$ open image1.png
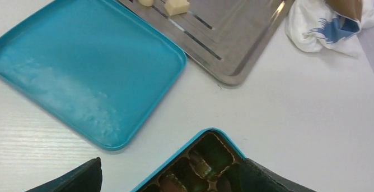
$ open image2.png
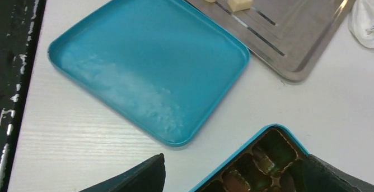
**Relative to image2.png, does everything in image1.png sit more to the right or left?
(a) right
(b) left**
(b) left

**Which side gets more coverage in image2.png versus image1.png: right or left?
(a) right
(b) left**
(b) left

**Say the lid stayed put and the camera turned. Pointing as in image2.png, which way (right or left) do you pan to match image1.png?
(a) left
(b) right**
(b) right

